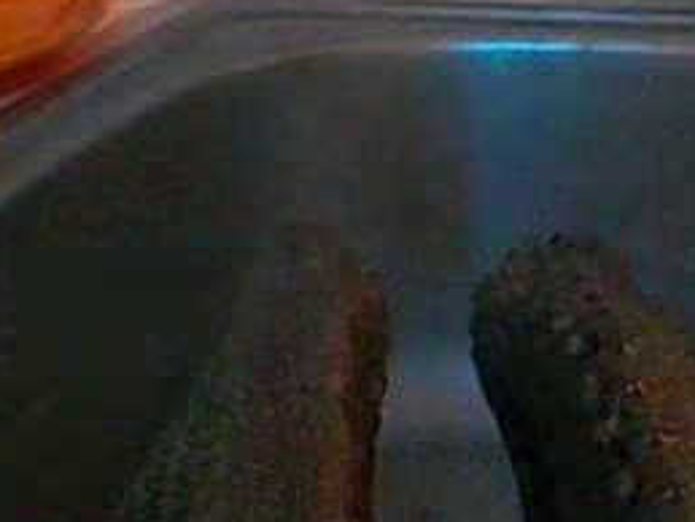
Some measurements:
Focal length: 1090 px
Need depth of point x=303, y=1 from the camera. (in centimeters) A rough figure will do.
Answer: about 46cm
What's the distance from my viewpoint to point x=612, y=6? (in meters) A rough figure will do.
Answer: about 0.44m
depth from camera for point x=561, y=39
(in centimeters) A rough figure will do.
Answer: about 42cm
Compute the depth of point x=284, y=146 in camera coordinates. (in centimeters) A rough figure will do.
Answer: about 41cm
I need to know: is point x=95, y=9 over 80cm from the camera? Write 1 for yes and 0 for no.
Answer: 0
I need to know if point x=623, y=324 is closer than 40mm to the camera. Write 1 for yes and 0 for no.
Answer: 0
